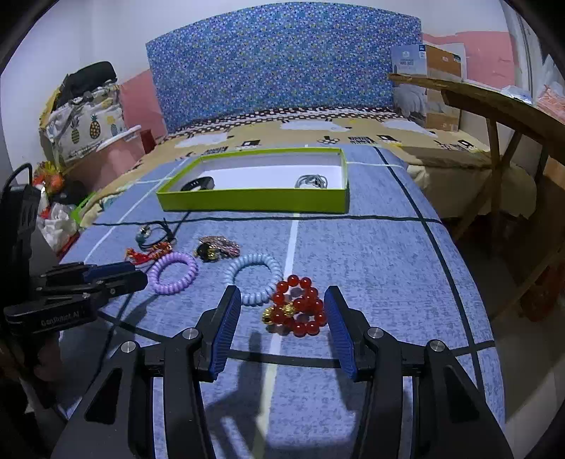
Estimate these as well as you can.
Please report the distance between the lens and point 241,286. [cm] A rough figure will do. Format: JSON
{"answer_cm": 19}

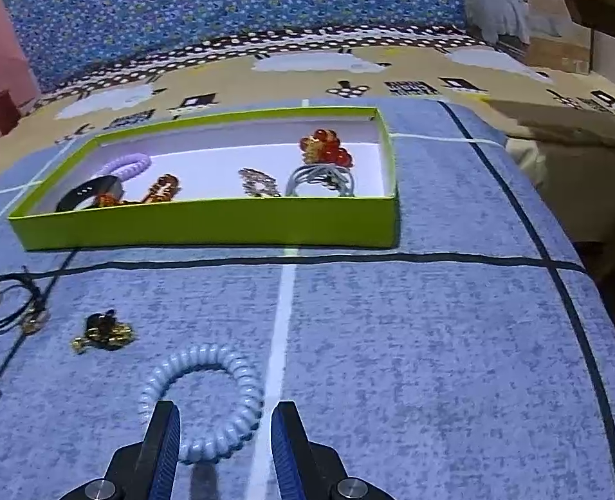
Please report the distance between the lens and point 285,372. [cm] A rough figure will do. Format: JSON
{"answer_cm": 16}

